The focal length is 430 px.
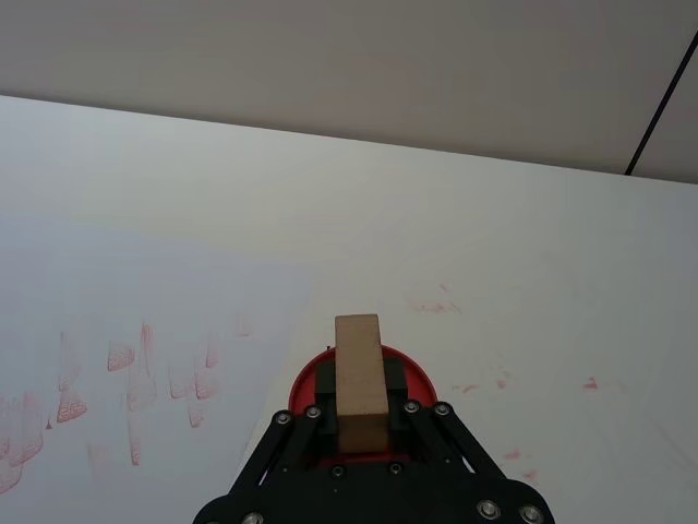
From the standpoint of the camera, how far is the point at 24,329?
225 millimetres

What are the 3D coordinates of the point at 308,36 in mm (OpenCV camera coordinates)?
(-34, -179, 337)

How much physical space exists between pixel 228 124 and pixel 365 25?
150 mm

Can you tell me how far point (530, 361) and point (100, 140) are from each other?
37.6 cm

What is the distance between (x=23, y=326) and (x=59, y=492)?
0.100m

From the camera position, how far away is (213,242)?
27.7 centimetres

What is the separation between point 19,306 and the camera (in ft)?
0.773

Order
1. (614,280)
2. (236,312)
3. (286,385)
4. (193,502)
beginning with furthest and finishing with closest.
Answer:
(614,280) → (236,312) → (286,385) → (193,502)

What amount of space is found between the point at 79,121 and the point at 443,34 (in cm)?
33.1

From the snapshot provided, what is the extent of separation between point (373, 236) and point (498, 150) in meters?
0.157

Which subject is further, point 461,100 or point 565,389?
point 461,100

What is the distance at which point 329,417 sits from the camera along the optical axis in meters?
0.146

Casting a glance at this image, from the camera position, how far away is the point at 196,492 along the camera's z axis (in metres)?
0.172

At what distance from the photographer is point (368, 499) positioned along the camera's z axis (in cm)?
10.0

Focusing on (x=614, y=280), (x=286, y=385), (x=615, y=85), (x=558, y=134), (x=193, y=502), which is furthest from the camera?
(x=558, y=134)

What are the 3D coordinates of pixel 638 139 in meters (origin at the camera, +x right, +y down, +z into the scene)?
(0.226, -0.097, 0.333)

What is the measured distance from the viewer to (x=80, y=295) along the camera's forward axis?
0.796 ft

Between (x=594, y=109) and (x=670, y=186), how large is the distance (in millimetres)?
86

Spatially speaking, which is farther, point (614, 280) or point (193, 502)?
point (614, 280)

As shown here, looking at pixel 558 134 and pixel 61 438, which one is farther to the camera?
pixel 558 134

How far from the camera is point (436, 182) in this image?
332mm

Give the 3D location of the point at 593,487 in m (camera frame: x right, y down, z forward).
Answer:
(0.103, 0.096, 0.180)

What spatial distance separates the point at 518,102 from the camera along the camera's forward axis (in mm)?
336
